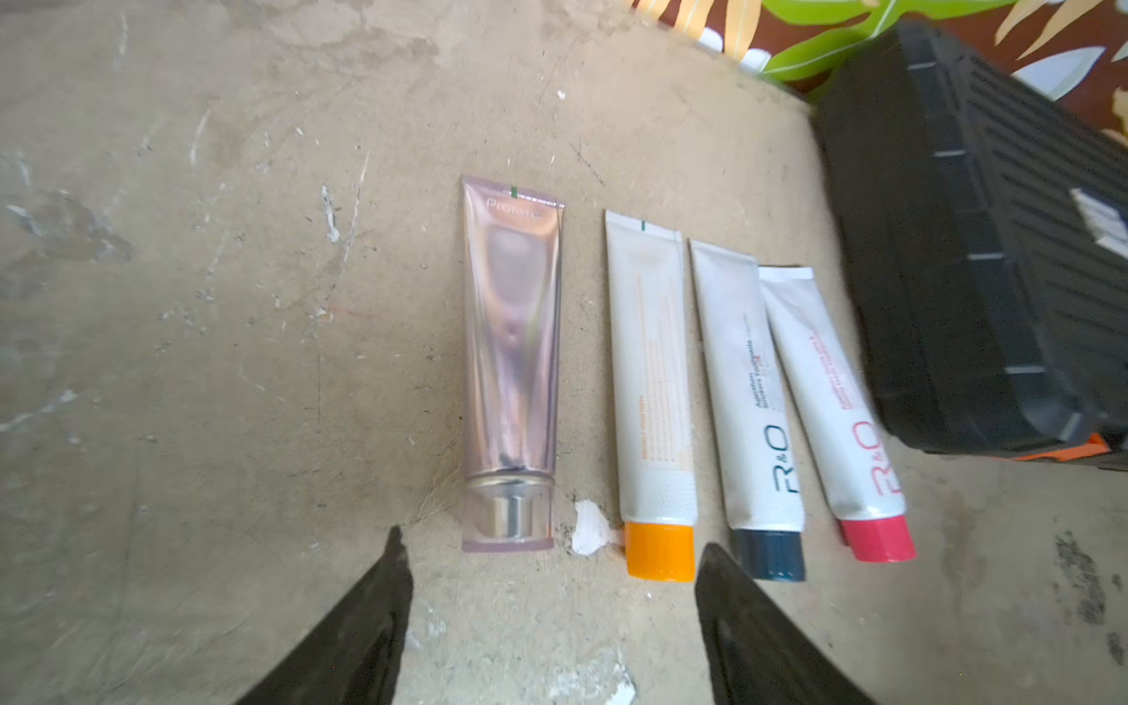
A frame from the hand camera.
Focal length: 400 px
If a card slides sideways across the lens and the white toothpaste tube seen at (859, 478) is still visible after the shiny toothpaste tube seen at (514, 218) is hidden, which side did the card come from, left or right? left
If the white toothpaste tube seen at (859, 478) were pushed directly away from the shiny toothpaste tube seen at (514, 218), would it move to the right or left in the image? right
